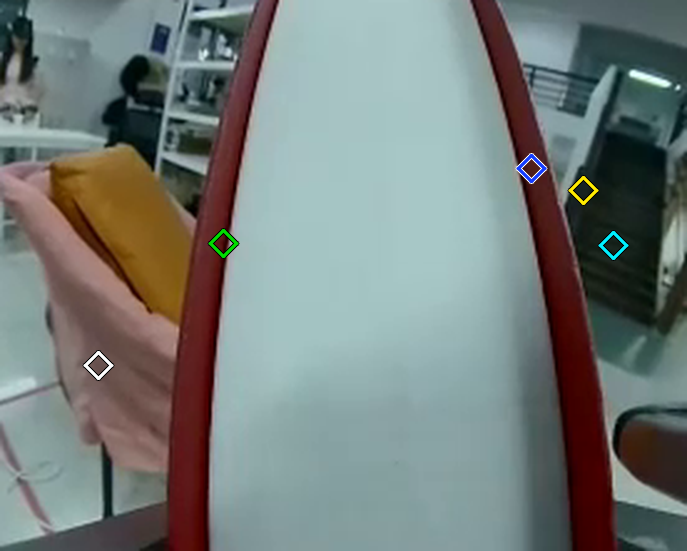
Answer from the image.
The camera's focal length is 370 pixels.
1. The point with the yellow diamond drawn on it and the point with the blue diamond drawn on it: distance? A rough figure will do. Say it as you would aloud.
four hundred thirty-five centimetres
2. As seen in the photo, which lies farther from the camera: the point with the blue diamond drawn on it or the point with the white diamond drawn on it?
the point with the white diamond drawn on it
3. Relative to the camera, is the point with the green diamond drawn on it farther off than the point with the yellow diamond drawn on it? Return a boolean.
false
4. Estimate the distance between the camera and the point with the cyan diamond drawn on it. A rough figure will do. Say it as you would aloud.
three hundred eighty centimetres
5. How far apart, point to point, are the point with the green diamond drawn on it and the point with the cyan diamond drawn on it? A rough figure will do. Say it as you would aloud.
four hundred ninety centimetres
